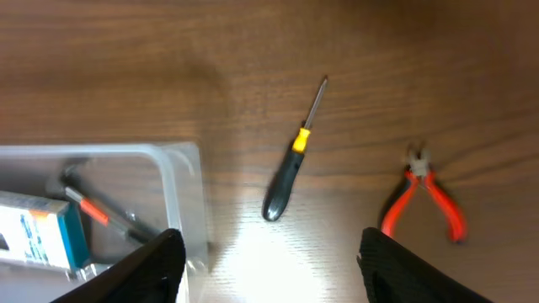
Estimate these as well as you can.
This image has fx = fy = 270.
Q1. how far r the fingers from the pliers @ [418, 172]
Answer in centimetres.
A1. Around 21.8 centimetres, I'd say.

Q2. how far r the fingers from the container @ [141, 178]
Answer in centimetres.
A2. Around 24.5 centimetres, I'd say.

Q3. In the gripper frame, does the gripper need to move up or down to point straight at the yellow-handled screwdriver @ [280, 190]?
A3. Shift down.

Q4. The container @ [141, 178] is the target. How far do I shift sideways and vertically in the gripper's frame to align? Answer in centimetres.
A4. Move the gripper 13.9 centimetres to the left and 8.0 centimetres down.

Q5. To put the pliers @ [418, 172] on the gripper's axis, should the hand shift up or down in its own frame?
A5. For pointing at the pliers @ [418, 172], the required vertical shift in the gripper's own frame is down.

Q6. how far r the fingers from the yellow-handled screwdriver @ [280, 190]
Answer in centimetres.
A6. Around 17.1 centimetres, I'd say.

